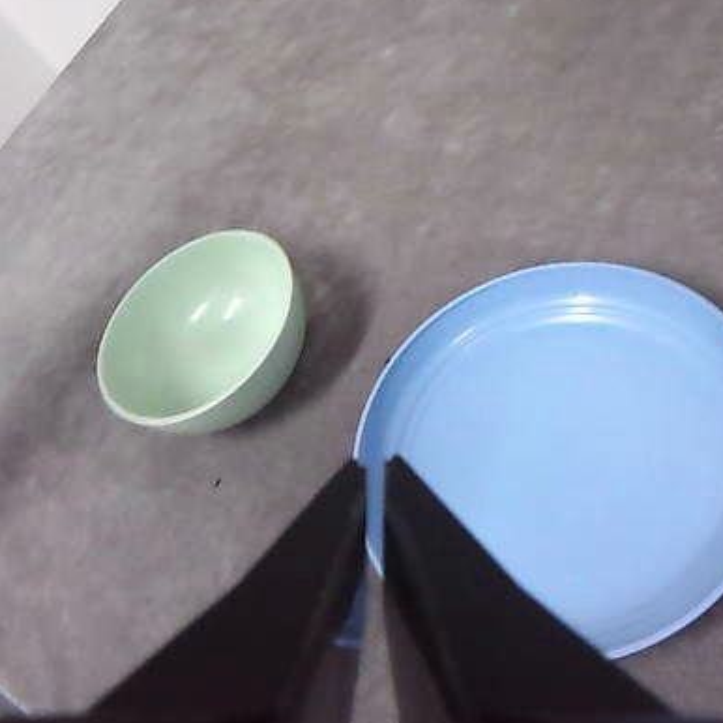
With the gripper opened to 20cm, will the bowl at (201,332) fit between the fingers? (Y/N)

Y

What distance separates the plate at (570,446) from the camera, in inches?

~16.1in

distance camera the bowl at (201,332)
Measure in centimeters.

~56.1cm

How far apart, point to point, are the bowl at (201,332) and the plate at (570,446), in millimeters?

~262mm

